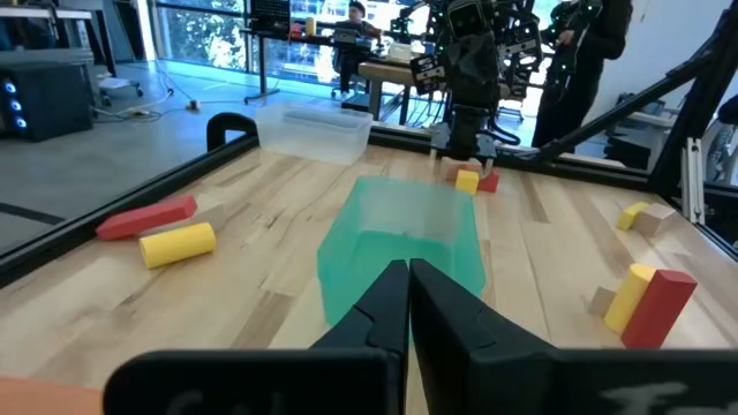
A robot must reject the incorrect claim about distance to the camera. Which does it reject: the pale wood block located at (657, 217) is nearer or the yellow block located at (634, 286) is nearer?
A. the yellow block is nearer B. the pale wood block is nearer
B
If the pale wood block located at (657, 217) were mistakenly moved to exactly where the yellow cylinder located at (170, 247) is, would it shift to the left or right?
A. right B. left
B
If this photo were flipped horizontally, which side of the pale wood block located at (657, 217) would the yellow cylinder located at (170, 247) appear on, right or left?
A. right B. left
A
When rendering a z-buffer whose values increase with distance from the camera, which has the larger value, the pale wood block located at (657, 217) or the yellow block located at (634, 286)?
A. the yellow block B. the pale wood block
B
